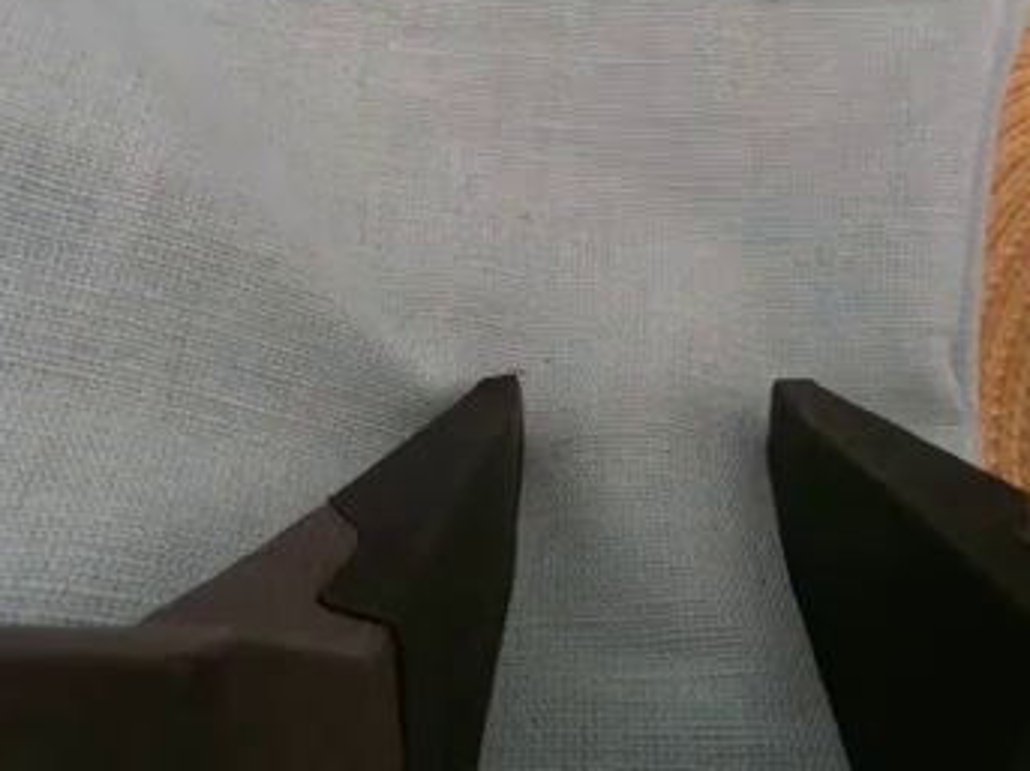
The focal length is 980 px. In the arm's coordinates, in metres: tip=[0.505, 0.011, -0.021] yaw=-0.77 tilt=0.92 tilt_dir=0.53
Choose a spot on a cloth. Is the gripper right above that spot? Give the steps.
Cloth: at (190, 106)
Going straight down, the gripper lands at: (634, 446)
Error right in the image ≈ -0.056 m
Error up in the image ≈ 0.039 m
Image right, in the arm's axes = (cos(yaw), sin(yaw)) = (cos(-0.77), sin(-0.77)) = (0.718, -0.696)
Image up, in the arm's axes = (-sin(yaw), cos(yaw)) = (0.696, 0.718)
Move = error right × image right + error up × image up = -0.056 × (0.718, -0.696) + 0.039 × (0.696, 0.718) = (-0.013, 0.067) m
Target = tip + move = (0.505, 0.011) + (-0.013, 0.067) = (0.492, 0.078) m
Distance to move = √((-0.013)² + 0.067²) = 0.068 m
Lined up (within 0.02 m)? 0.068 ≥ 0.02, so no
